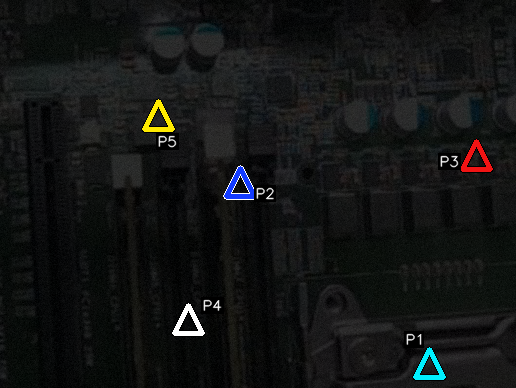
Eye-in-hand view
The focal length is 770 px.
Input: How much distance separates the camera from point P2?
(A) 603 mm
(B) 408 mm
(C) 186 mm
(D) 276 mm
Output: C
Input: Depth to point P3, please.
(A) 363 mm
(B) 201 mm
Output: B
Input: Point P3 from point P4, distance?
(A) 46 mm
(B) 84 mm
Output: B
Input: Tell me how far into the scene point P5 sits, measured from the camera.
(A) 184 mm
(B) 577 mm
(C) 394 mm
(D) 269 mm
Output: A
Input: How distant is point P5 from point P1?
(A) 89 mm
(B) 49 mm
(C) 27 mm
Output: A
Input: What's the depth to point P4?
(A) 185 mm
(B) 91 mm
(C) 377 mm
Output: A
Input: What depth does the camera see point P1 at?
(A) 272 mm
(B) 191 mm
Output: B
